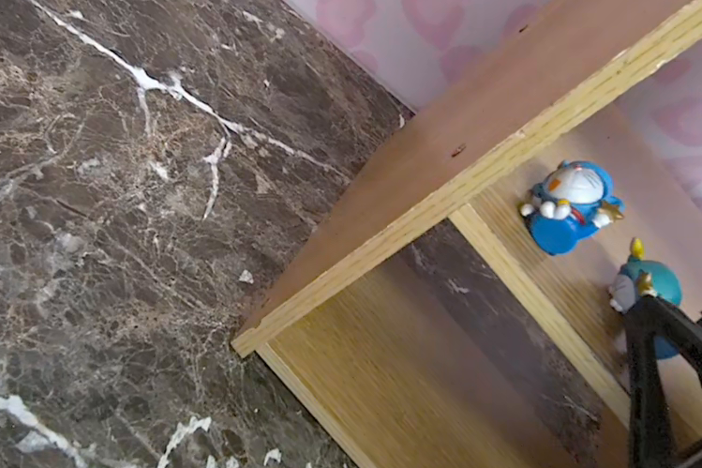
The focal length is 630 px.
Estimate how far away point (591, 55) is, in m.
0.235
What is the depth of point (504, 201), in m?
0.280
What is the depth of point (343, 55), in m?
0.607
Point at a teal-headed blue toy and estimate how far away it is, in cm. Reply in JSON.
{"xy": [642, 277], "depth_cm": 27.8}
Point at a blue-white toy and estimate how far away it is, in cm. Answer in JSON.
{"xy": [574, 203], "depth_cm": 27.7}
